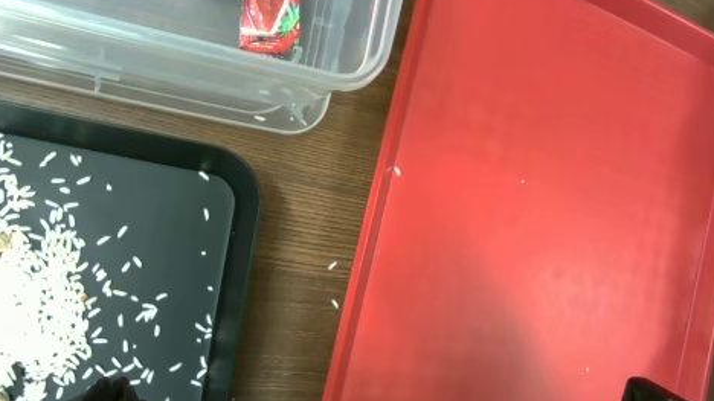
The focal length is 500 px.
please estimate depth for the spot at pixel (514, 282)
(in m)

0.324 m from the camera.

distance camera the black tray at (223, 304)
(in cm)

26.9 cm from the camera.

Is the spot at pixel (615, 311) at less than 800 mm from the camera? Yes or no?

Yes

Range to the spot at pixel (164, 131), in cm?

About 26.7 cm from the camera.

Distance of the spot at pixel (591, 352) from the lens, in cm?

Depth: 34.0 cm.

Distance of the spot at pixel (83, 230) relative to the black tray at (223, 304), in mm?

About 78 mm, straight-line.

